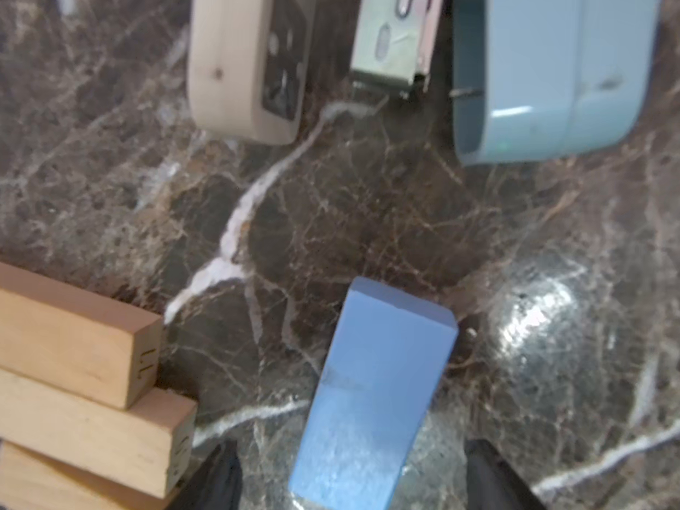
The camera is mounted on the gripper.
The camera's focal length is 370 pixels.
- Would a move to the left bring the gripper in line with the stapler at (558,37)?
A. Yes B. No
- B
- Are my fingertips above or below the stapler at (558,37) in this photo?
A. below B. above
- A
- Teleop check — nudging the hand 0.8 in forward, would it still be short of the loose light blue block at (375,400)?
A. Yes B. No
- B
